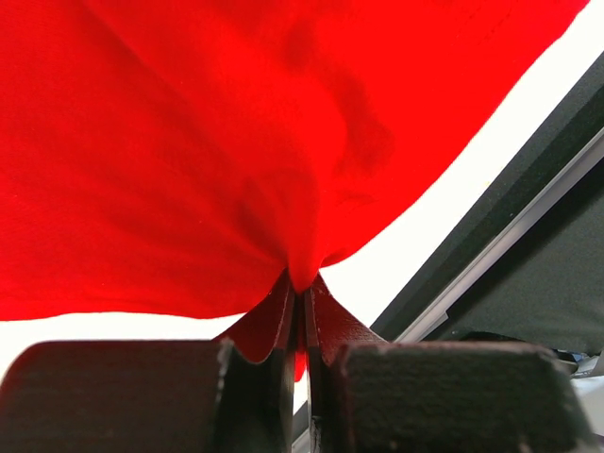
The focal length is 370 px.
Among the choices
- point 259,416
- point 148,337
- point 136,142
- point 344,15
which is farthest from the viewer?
point 148,337

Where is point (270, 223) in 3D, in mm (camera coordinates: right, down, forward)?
(-11, -3, 129)

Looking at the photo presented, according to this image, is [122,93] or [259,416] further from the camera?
[122,93]

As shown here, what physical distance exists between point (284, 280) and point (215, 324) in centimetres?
6.6

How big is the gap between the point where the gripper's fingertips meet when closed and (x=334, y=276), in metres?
0.015

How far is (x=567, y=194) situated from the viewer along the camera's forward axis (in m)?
0.142

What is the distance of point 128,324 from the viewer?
0.568ft

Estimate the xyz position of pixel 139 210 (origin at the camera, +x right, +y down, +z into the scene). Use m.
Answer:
(-0.056, -0.007, 0.126)

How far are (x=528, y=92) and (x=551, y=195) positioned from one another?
0.064m

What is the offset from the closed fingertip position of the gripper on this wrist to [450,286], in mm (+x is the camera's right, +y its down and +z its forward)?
(75, 10, 35)

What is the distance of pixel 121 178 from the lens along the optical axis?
11.7cm

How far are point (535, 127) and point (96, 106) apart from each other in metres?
0.128

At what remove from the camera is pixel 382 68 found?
9.7 cm

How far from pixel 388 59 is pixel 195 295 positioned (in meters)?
0.115

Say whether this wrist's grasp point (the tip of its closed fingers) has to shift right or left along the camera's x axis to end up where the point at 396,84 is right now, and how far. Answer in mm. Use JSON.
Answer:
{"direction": "right", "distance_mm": 27}

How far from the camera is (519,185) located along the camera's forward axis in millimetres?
149

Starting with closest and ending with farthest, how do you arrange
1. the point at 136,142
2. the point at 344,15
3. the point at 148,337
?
1. the point at 344,15
2. the point at 136,142
3. the point at 148,337

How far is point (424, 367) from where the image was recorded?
0.032m

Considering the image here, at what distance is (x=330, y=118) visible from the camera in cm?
10.6

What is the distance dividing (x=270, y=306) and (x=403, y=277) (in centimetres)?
7.5

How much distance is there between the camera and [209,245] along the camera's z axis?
0.138 meters

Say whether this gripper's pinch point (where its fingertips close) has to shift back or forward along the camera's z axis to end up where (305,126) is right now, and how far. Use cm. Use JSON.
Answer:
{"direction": "back", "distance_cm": 4.4}

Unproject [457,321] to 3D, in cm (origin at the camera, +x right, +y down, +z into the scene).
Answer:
(7.7, 4.4, 18.3)

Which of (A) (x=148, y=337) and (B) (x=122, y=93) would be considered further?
(A) (x=148, y=337)

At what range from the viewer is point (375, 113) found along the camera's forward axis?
0.105m

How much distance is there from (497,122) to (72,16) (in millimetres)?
116

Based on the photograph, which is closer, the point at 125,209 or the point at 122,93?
the point at 122,93
